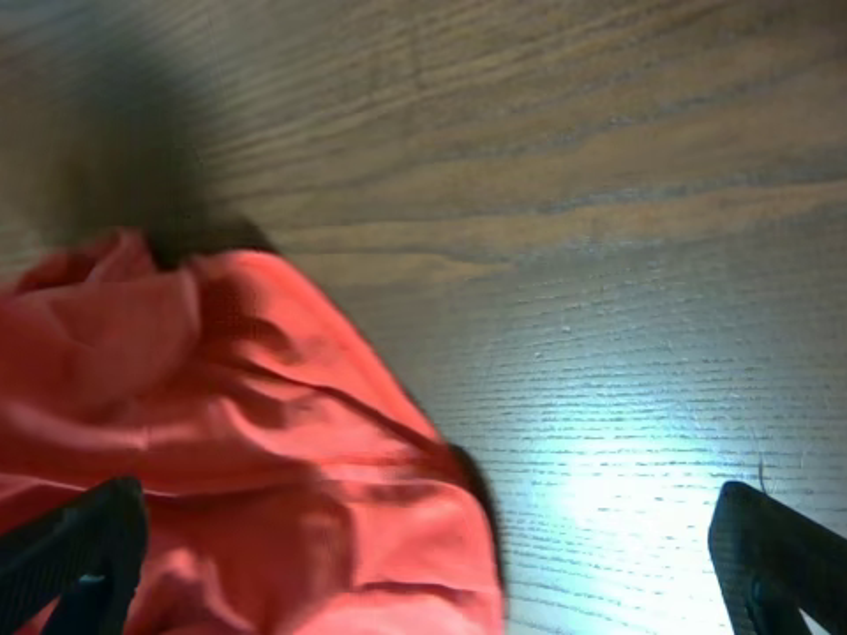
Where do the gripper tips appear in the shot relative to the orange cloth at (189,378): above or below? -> Below.
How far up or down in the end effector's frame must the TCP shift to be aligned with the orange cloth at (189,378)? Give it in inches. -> 3.3 inches down.
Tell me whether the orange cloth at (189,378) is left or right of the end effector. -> Left.
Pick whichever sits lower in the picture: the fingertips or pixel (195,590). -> Pixel (195,590).
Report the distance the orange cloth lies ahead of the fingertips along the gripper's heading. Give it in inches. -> About 7.4 inches.
